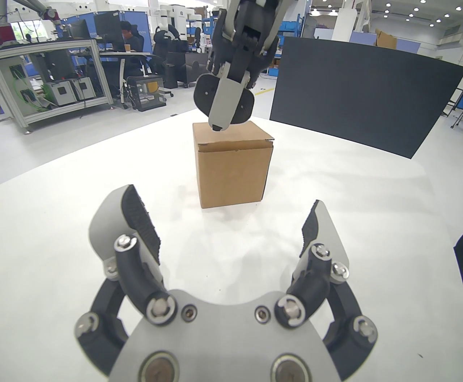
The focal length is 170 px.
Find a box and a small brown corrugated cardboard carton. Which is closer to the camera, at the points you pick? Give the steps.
Box: at (385, 40), depth ≈ 75.4 cm
Small brown corrugated cardboard carton: at (232, 158), depth ≈ 18.6 cm
Compare the depths: 18.6 < 75.4
Closer to the camera: small brown corrugated cardboard carton
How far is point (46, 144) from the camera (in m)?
1.78
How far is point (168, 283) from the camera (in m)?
0.15
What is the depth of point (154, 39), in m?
3.12
